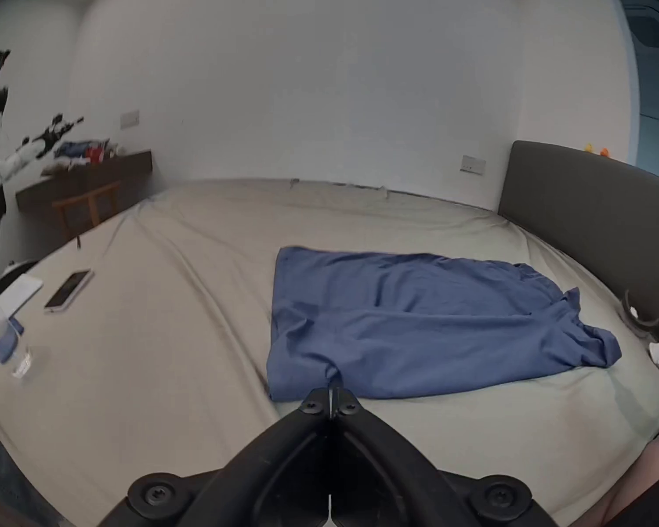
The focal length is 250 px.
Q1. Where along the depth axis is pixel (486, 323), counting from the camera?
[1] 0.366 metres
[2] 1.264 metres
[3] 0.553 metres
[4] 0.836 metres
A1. 1

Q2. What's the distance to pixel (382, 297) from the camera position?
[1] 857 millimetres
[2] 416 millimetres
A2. 2

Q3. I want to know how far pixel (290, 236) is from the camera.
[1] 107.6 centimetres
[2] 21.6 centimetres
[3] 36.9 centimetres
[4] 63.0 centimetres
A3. 4

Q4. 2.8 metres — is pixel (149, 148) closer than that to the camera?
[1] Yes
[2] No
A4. 1

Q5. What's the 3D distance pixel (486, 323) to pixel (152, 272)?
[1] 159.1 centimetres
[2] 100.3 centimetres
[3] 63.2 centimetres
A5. 3

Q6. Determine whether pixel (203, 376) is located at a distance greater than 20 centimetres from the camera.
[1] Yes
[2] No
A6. 1

